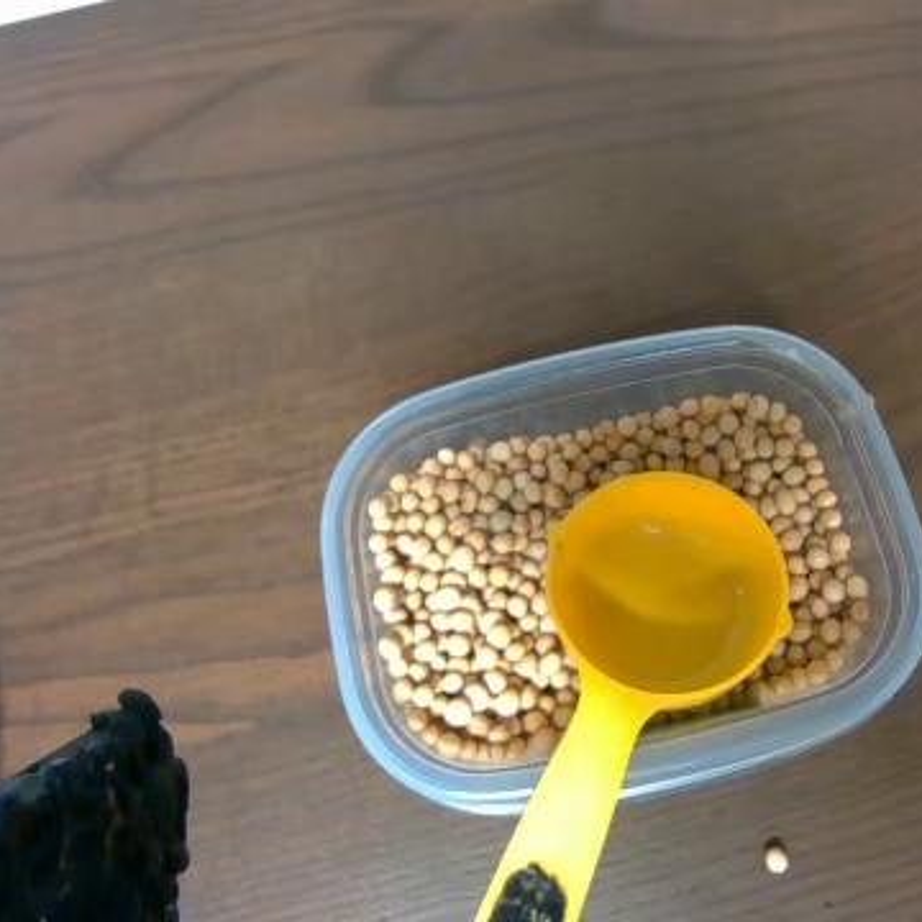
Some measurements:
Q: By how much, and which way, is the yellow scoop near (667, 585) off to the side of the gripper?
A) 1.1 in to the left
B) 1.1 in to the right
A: B) 1.1 in to the right
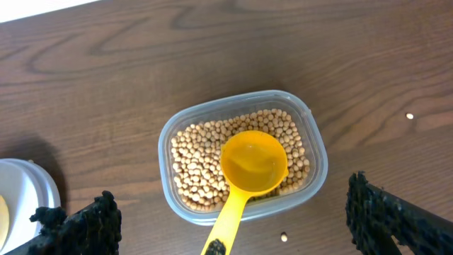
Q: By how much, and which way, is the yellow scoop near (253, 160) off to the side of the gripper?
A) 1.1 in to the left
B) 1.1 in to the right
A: B) 1.1 in to the right
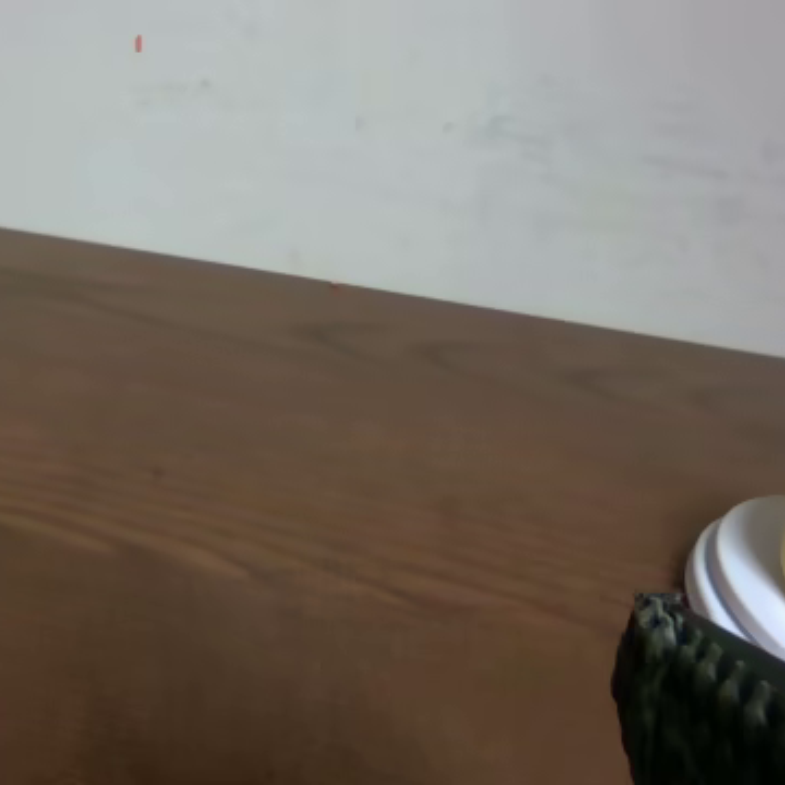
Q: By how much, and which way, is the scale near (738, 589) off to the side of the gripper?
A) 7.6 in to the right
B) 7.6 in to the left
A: A) 7.6 in to the right
